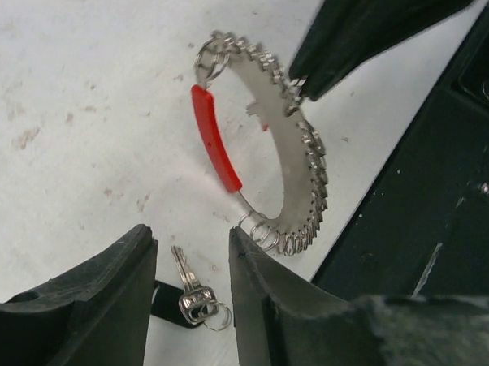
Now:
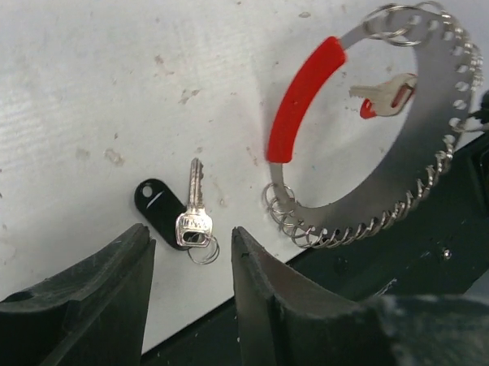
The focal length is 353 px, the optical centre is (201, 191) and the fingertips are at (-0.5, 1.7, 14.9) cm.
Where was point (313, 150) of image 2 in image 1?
[258, 176]
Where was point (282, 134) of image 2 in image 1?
[224, 170]
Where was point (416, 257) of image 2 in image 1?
[452, 209]
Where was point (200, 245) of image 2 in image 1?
[210, 314]
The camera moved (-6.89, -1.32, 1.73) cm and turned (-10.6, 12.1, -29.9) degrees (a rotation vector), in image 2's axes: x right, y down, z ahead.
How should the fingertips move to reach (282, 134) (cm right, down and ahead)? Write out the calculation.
Same point in image 1: (224, 170)
Lens distortion: small
Corrected for the turn = (224, 170) rotated by (10.6, -12.1, 29.9) degrees = (177, 101)
Shift in x = 177 - 282 = -105 px
Pixels from centre = 177 - 201 = -24 px
Depth = (focal length * move right - pixels from centre * move ahead) / shift = (353 * (-6.89) - (-24) * 1.73) / (-105) = (-2432.17 - (-41.52)) / (-105) = -2390.65 / (-105) = 22.8 cm
Right of the camera = (x - centre x) * depth / focal length = (282 - 201) * 22.8 / 353 = 5.2 cm
Down from the camera = (y - centre y) * depth / focal length = (134 - 191) * 22.8 / 353 = -3.7 cm
From the fingertips = (right, down, depth) - fingertips = (5.2, -3.7, 22.8) - (-0.5, 1.7, 14.9) = (5.7, -5.4, 7.9) cm
Is that point where the fingertips would close? no
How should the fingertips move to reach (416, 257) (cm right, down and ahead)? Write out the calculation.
Same point in image 1: (452, 209)
Lens distortion: small
Corrected for the turn = (452, 209) rotated by (10.6, -12.1, 29.9) degrees = (332, 238)
Shift in x = 332 - 416 = -84 px
Pixels from centre = 332 - 201 = 131 px
Depth = (focal length * move right - pixels from centre * move ahead) / shift = (353 * (-6.89) - 131 * 1.73) / (-84) = (-2432.17 - 226.63) / (-84) = -2658.8 / (-84) = 31.7 cm
Right of the camera ≈ 19.5 cm
Down from the camera ≈ 6.0 cm
From the fingertips = (right, down, depth) - fingertips = (19.5, 6.0, 31.7) - (-0.5, 1.7, 14.9) = (20.0, 4.3, 16.8) cm
Is that point where the fingertips would close? no
